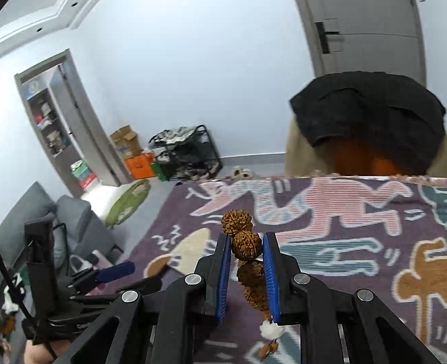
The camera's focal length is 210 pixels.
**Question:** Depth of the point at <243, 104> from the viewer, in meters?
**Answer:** roughly 1.640 m

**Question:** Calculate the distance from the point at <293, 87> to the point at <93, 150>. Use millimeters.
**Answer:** roughly 2655 mm

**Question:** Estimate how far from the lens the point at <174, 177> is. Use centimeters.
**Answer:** roughly 226.4 cm

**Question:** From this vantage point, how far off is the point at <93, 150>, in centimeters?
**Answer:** roughly 255.3 cm

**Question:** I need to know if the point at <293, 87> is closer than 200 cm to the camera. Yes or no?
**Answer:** yes

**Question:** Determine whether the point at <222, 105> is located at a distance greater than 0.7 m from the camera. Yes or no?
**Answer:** yes

